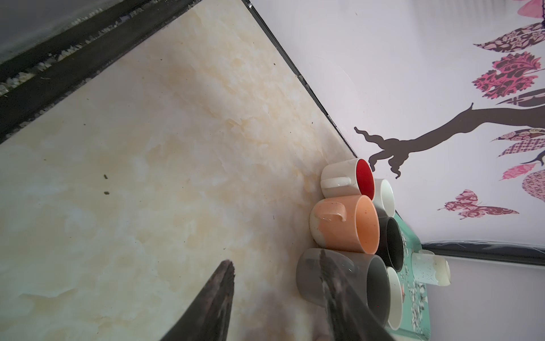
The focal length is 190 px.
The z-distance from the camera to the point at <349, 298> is 7.2 cm.
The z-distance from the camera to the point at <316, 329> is 31.6 cm.
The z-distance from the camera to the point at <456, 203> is 64.4 cm.
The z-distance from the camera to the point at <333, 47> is 40.0 cm.
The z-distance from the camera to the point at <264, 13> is 38.9 cm.
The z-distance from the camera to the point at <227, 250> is 23.9 cm.
